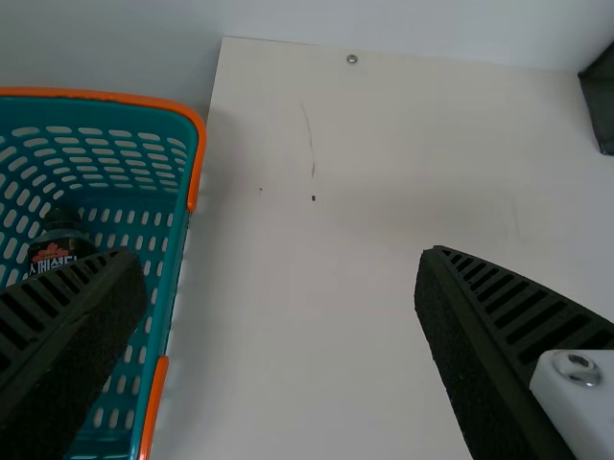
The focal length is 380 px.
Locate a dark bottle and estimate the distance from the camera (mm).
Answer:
(59, 244), 443 mm

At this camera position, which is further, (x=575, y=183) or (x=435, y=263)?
(x=575, y=183)

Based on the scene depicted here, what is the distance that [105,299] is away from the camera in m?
0.09

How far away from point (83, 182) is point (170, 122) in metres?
0.21

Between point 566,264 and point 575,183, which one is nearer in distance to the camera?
point 566,264

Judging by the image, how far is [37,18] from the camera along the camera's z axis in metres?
0.48

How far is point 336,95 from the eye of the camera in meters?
0.46

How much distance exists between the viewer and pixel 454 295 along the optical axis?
91 mm

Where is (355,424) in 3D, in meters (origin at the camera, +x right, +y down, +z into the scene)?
(0.043, 0.178, 0.330)

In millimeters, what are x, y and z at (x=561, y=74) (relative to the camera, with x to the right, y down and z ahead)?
(345, -203, 501)

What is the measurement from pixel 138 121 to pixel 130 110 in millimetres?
17

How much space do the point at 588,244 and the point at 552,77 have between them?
0.24 meters

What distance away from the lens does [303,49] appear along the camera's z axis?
0.49 meters

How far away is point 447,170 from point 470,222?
68 mm

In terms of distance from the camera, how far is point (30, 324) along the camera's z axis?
80 mm

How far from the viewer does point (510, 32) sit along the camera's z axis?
45.3 centimetres

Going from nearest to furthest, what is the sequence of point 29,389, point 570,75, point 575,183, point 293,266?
point 29,389, point 293,266, point 575,183, point 570,75

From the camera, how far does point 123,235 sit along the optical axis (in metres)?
0.51
